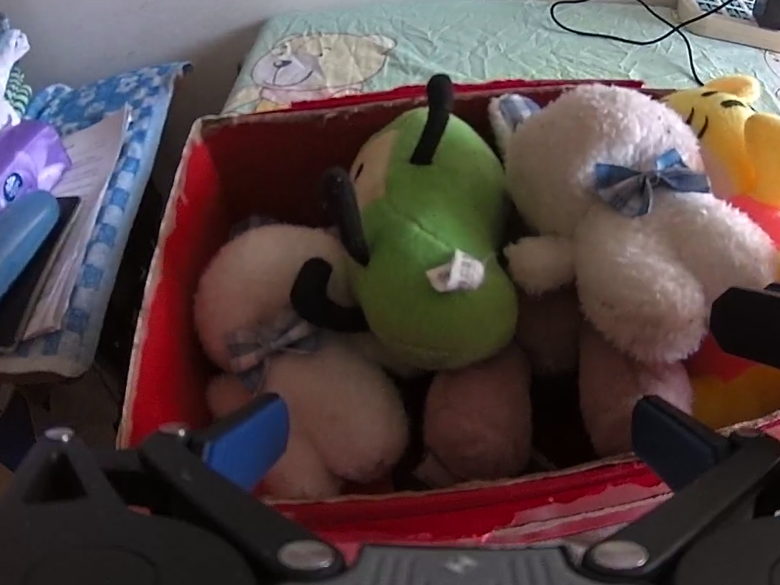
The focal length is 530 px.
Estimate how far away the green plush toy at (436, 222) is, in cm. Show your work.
Actual span ≈ 6.8 cm
Endpoints: (325, 192), (502, 241)
Span in pixels = √((502 - 325)² + (241 - 192)²) = 184 px
Depth = focal length · actual span / span in pixels = 530 · 6.8 / 184 = 19.6 cm
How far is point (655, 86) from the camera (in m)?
0.51
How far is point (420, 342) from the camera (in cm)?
17.8
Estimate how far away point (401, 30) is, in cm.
56.0
